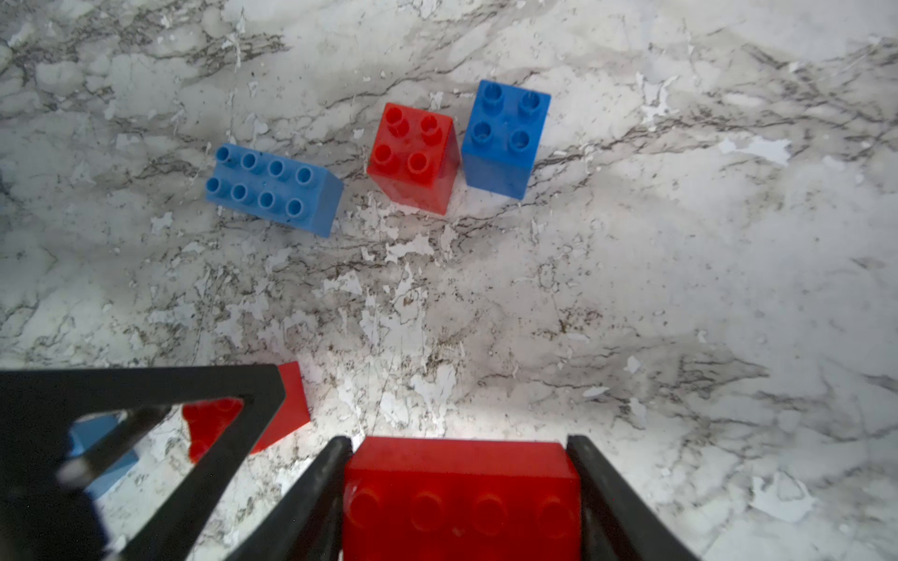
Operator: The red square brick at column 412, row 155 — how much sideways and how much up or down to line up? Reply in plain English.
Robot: Correction is 1.8 cm left and 7.2 cm up.
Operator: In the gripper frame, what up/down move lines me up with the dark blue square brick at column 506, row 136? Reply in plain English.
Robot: Go 7.8 cm up.
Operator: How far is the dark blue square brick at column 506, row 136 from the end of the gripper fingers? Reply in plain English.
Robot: I estimate 11.7 cm.
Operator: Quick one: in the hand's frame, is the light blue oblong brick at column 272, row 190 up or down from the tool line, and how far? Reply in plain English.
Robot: Move 5.3 cm up.
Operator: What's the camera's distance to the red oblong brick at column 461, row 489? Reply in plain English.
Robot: That's 6.6 cm.
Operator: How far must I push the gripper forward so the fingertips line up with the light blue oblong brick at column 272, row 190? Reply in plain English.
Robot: About 10.3 cm.
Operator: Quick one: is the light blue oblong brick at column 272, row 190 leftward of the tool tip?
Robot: Yes
